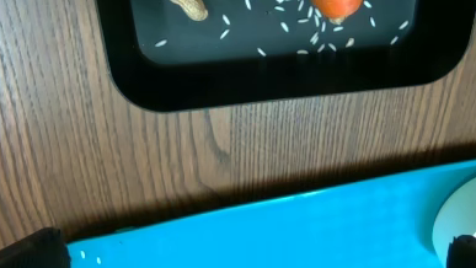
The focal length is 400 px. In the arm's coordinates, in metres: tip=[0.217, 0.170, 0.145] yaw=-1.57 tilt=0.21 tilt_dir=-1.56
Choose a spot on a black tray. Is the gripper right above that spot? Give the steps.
Black tray: at (212, 71)
Going straight down, the gripper lands at: (201, 54)
Gap right in the picture ~ 0.005 m
Gap up in the picture ~ -0.009 m
Picture right, in the arm's axes = (cos(yaw), sin(yaw)) = (cos(-1.57), sin(-1.57)) = (0.001, -1.000)
Picture up, in the arm's axes = (-sin(yaw), cos(yaw)) = (1.000, 0.001)
Move = gap right * picture right + gap up * picture up = 0.005 * (0.001, -1.000) + (-0.009) * (1.000, 0.001) = (-0.009, -0.005) m
Target = tip + move = (0.217, 0.170) + (-0.009, -0.005) = (0.208, 0.165) m
Distance to move = sqrt((-0.009)**2 + (-0.005)**2) = 0.010 m
Lined up (within 0.02 m)? 0.010 < 0.02, so yes
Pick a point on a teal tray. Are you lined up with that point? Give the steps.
Teal tray: at (315, 260)
Going straight down, the gripper lands at: (201, 54)
Gap right in the picture ~ 0.083 m
Gap up in the picture ~ -0.178 m
Picture right, in the arm's axes = (cos(yaw), sin(yaw)) = (cos(-1.57), sin(-1.57)) = (0.001, -1.000)
Picture up, in the arm's axes = (-sin(yaw), cos(yaw)) = (1.000, 0.001)
Move = gap right * picture right + gap up * picture up = 0.083 * (0.001, -1.000) + (-0.178) * (1.000, 0.001) = (-0.178, -0.083) m
Target = tip + move = (0.217, 0.170) + (-0.178, -0.083) = (0.039, 0.087) m
Distance to move = sqrt((-0.178)**2 + (-0.083)**2) = 0.196 m
Lined up (within 0.02 m)? 0.196 >= 0.02, so no
